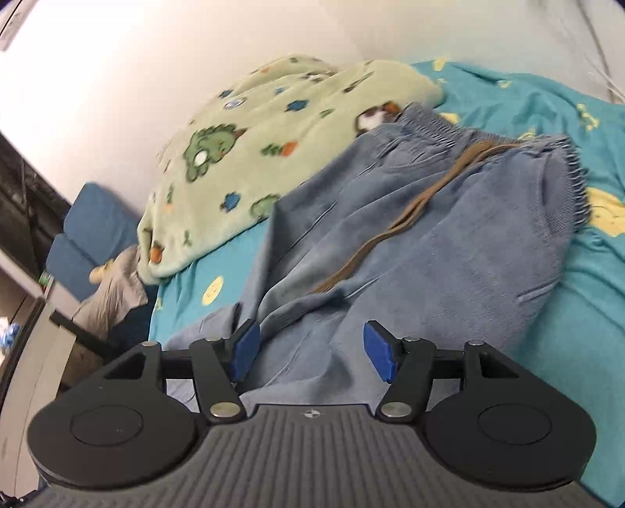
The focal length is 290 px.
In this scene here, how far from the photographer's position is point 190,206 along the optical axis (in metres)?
0.65

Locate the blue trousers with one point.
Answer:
(410, 242)

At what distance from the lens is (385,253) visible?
292mm

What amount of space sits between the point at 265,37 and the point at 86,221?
1.13 metres

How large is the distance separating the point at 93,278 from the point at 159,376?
56.36 inches

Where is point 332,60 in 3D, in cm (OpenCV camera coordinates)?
(7.8, -79.2, 100.0)

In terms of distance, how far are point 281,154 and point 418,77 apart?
30.8cm

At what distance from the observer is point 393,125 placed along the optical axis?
1.230ft

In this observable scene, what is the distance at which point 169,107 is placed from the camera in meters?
0.97

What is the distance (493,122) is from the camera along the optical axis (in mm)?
300

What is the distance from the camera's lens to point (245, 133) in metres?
0.63

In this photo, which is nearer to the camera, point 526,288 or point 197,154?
point 526,288

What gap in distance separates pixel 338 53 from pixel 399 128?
89.3 cm

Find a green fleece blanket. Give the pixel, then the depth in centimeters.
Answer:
(250, 156), 59.6 centimeters

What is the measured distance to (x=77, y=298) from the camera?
3.847ft

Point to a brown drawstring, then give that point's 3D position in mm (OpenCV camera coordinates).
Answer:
[391, 231], at (80, -24, 294)

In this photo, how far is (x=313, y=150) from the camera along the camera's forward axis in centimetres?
51.2

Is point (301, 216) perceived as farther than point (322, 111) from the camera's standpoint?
No

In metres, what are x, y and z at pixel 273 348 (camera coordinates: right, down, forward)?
(-0.045, 0.105, 0.311)

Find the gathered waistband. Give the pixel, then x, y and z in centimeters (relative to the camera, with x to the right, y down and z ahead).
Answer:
(469, 135), at (18.4, -14.0, 28.7)

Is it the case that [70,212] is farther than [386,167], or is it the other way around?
[70,212]
